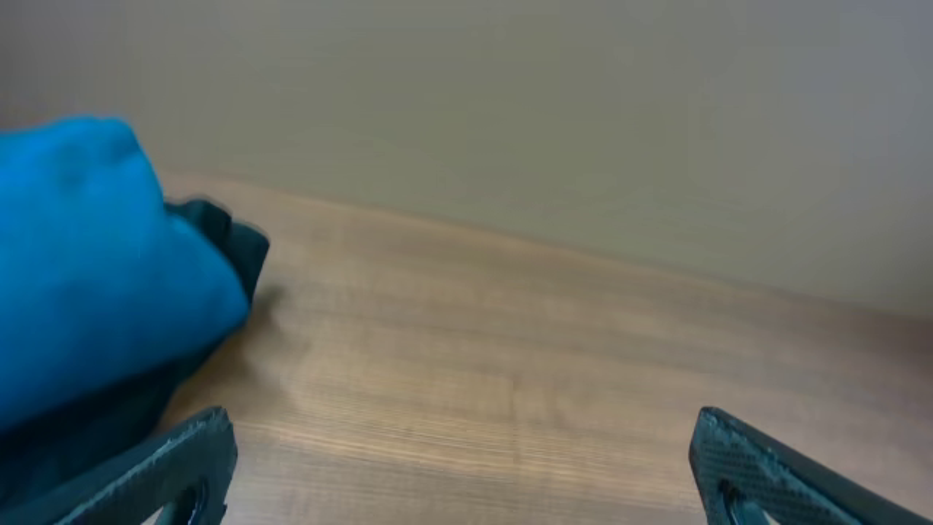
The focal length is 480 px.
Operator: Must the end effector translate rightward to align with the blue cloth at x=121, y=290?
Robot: No
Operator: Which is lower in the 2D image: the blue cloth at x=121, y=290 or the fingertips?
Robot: The fingertips
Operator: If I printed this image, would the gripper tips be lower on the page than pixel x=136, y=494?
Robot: No
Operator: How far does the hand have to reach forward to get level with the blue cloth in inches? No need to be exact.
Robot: 5 inches
